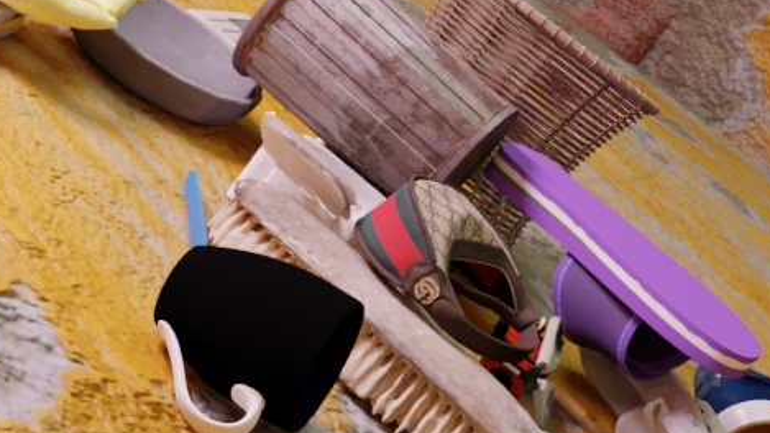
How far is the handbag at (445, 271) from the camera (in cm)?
103.4
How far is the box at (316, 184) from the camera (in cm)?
108.8
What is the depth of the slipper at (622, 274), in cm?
115.1
